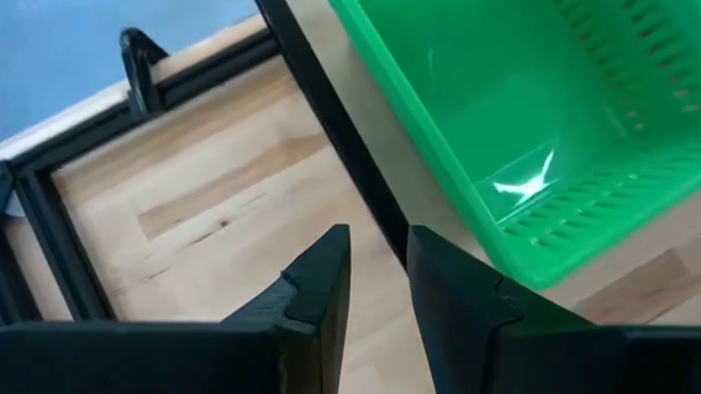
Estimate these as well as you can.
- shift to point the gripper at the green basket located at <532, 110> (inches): right 3.2 / up 0.7
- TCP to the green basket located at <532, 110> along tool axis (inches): 4.1
